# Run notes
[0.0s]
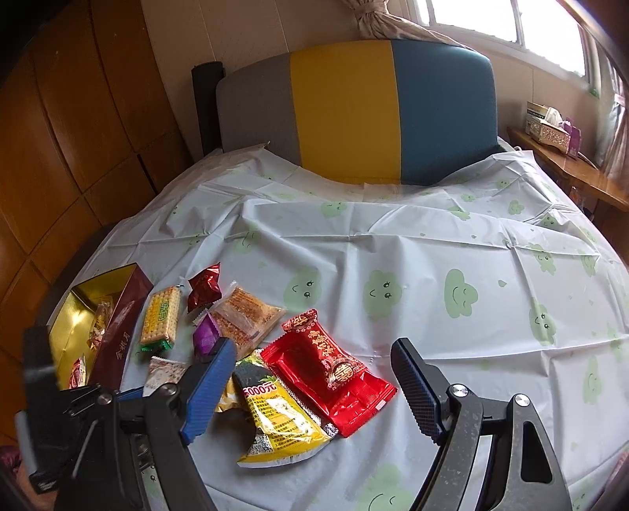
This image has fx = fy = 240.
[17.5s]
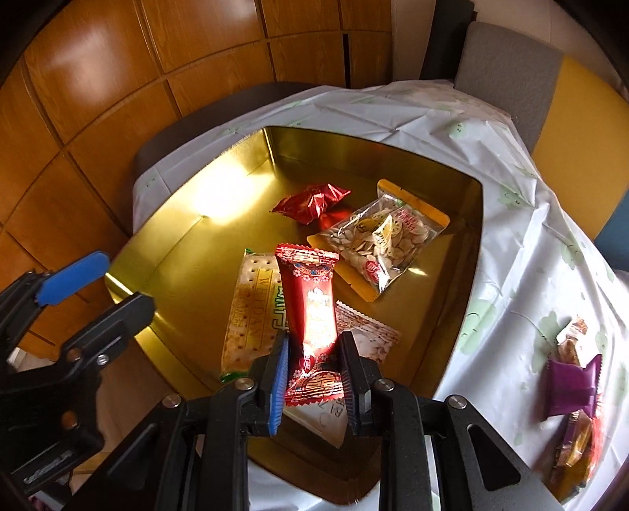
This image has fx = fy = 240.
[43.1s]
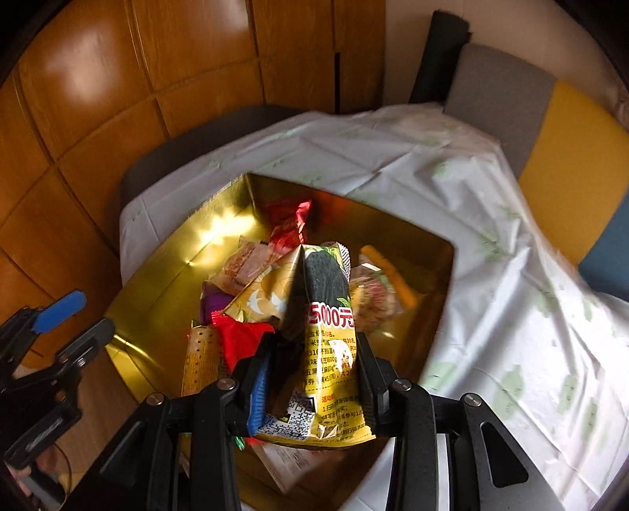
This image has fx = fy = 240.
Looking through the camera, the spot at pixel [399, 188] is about 33.3 centimeters away.
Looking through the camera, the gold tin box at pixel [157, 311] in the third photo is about 23.9 centimeters away.
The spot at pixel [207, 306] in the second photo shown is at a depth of 20.1 centimeters.
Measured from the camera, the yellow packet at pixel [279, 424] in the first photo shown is 15.7 centimeters away.
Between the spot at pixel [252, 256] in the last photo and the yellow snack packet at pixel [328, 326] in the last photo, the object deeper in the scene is the spot at pixel [252, 256] in the last photo.
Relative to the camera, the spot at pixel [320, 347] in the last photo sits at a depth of 8.7 centimeters.
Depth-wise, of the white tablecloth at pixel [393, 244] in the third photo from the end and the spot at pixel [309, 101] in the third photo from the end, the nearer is the white tablecloth at pixel [393, 244] in the third photo from the end.
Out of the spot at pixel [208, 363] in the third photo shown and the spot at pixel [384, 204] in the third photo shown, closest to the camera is the spot at pixel [208, 363] in the third photo shown.
